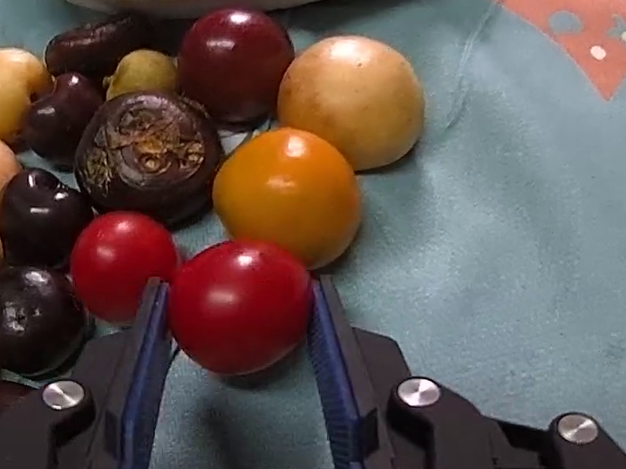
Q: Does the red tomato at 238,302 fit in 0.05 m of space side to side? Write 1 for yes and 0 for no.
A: 1
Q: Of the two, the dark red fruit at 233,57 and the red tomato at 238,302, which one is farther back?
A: The dark red fruit.
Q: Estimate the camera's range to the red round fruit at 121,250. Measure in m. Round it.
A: 0.13 m.
